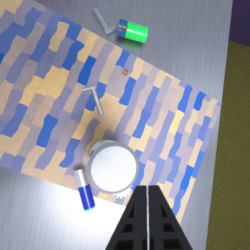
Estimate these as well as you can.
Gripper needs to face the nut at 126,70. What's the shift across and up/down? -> That's 1.4 inches to the left and 2.3 inches up.
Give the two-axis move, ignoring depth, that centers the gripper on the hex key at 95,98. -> Translate 3.3 inches to the left and 0.6 inches up.
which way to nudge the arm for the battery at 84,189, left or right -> Should be left.
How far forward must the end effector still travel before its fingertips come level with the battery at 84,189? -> About 6.3 inches along the axis.
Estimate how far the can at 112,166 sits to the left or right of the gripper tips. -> Maybe 1.4 inches to the left.
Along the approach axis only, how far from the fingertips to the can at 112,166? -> About 3.2 inches.
